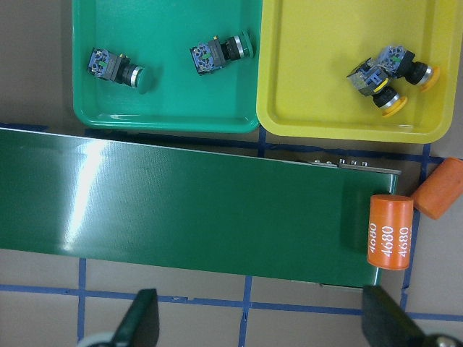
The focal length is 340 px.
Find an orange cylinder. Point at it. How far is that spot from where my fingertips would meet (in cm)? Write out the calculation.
Where the fingertips would meet: pixel (257, 294), depth: about 16.0 cm
Orange cylinder: pixel (391, 211), depth: about 38.8 cm
Ahead = object depth - fingertip depth = 38.8 - 16.0 = 22.8 cm
Right of the fingertips: about 17.1 cm
Down from the fingertips: about -1.4 cm
Total distance = sqrt(ahead^2 + right^2 + down^2) = sqrt(22.8^2 + 17.1^2 + (-1.4)^2) = 28.5 cm
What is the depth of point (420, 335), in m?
0.109
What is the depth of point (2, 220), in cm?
41.0
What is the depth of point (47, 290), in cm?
50.0
